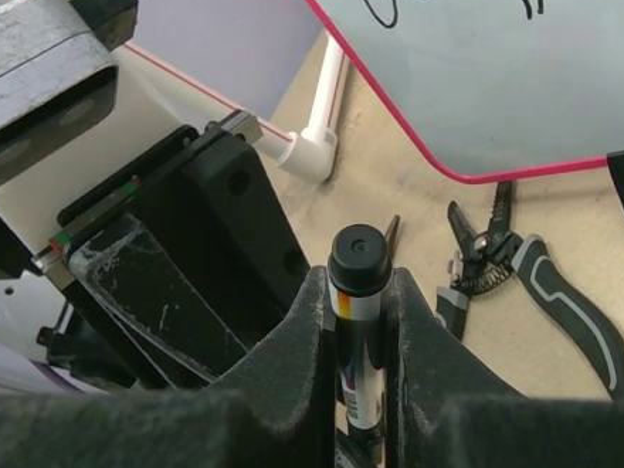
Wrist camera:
Input: Estimate the true distance between the point at 377,135 and the point at 168,153. Tell me briefly.
Output: Estimated: 0.328 metres.
Input: Along the viewing direction, how far away is the point at 238,67? Tell me briefly.
Output: The depth is 0.736 metres.
Input: The point at 7,382 or the point at 522,145: which one is farther away from the camera? Tell me briefly.
Output: Looks like the point at 7,382.
Input: What's the z-distance of the point at 576,352 from the camera? Tell me briefly.
Output: Looks like 0.269 metres.
Input: From this vantage point, how far off is the point at 168,153? Tell me briefly.
Output: It's 0.198 metres away.
Input: what's the real distance the point at 522,145 to the point at 238,67
Tell me briefly.
Output: Roughly 0.503 metres in a straight line.
